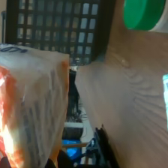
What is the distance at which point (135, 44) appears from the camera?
1.701 ft

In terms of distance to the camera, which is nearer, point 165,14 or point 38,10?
point 165,14

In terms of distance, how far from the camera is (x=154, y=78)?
0.437 m

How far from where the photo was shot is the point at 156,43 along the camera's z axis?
1.435ft

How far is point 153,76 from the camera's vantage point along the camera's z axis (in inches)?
17.44

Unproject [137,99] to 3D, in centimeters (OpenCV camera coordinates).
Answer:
(9.8, 2.9, 49.1)

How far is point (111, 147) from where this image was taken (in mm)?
596

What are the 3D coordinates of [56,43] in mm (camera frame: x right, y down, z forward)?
(-72, -106, 632)

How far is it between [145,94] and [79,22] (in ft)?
0.874

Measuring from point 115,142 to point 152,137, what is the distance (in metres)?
0.163

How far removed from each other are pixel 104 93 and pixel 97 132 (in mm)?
105

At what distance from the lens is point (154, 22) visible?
12.36 inches

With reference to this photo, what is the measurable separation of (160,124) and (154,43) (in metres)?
0.137

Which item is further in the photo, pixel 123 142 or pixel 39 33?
pixel 39 33

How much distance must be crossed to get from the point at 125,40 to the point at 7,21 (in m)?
0.280

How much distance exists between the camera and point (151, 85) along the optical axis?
1.464 feet

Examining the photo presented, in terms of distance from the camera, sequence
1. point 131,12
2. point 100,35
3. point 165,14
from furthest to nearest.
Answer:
1. point 100,35
2. point 131,12
3. point 165,14

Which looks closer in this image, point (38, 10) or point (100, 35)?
point (38, 10)

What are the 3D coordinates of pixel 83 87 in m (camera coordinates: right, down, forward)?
(-0.005, 0.012, 0.891)

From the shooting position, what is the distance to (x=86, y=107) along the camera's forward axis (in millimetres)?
837

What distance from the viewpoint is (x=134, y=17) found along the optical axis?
324 mm

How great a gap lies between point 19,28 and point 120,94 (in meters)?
0.289

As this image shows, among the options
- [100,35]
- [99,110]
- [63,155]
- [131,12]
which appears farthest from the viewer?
[99,110]
